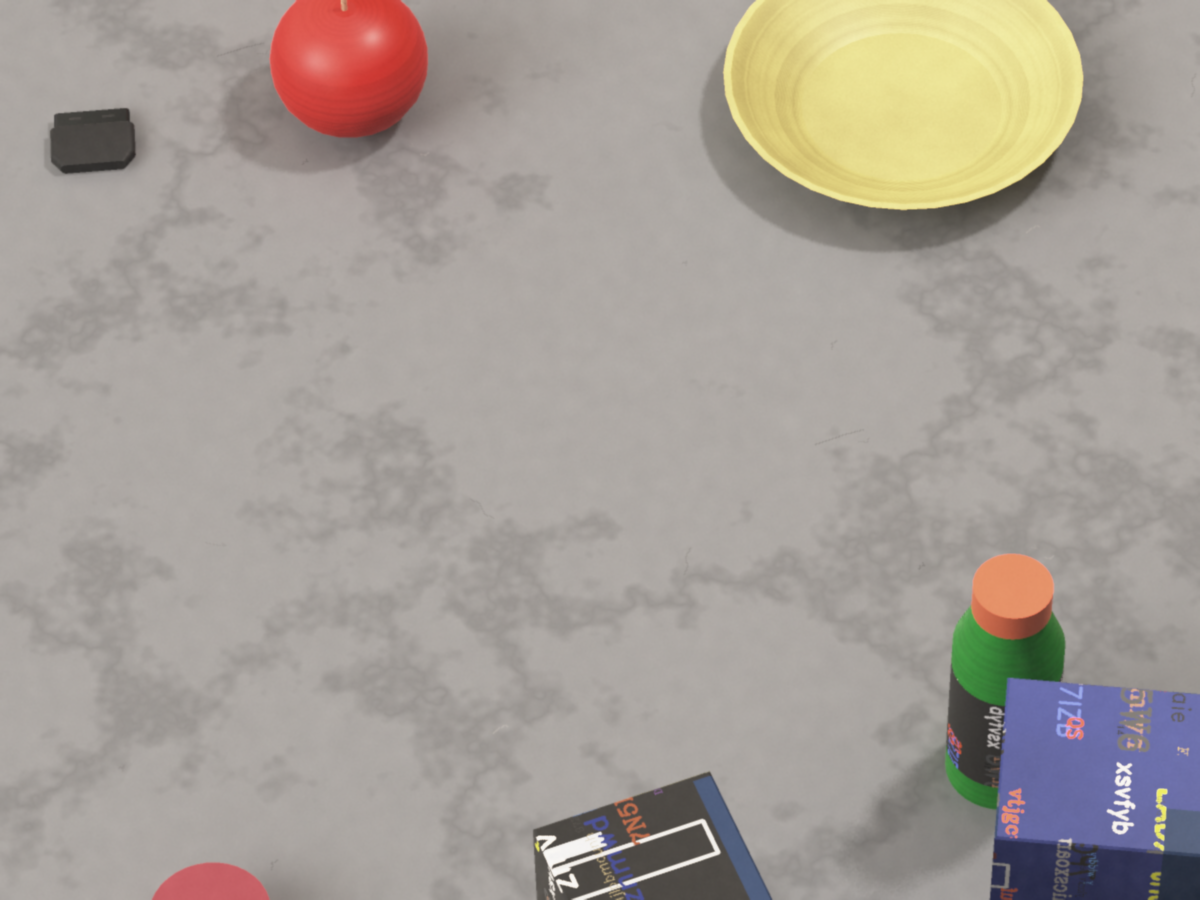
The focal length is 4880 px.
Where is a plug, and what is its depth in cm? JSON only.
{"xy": [92, 140], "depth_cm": 210.8}
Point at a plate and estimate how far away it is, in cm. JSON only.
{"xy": [903, 94], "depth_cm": 211.9}
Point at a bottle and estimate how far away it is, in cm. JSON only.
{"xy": [991, 655], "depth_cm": 182.1}
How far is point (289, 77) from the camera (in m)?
2.080
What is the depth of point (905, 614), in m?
1.949
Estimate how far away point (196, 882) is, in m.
1.847
